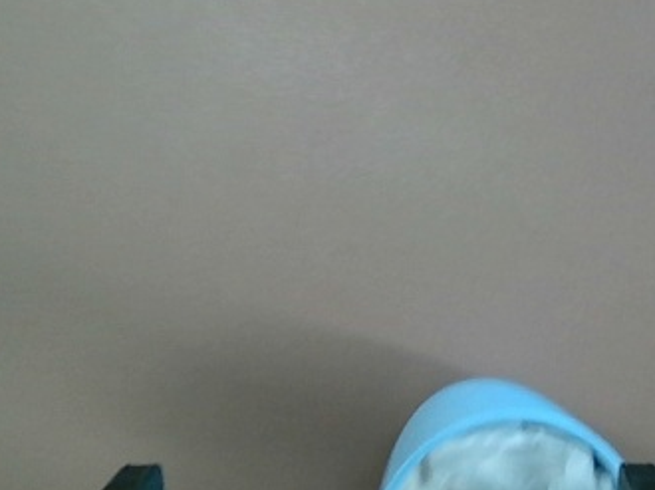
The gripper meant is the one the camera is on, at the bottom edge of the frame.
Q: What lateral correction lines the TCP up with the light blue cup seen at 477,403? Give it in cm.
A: I'd say 2.2 cm right.
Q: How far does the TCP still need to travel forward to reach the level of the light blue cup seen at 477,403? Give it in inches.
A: Close to 3.4 in.
